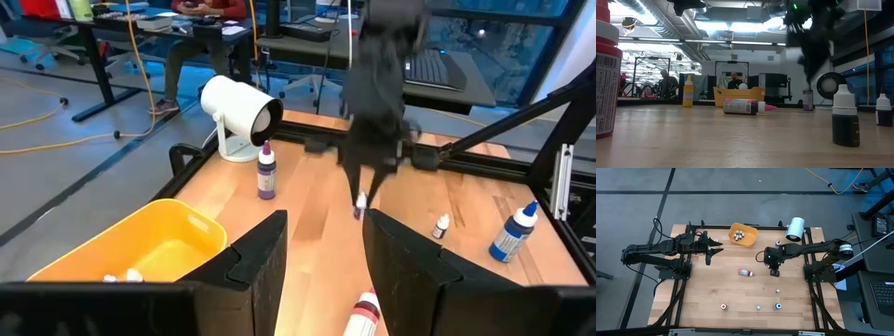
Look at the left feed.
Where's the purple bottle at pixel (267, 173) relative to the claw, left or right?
left
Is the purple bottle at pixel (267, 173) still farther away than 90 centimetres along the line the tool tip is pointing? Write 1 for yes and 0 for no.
0
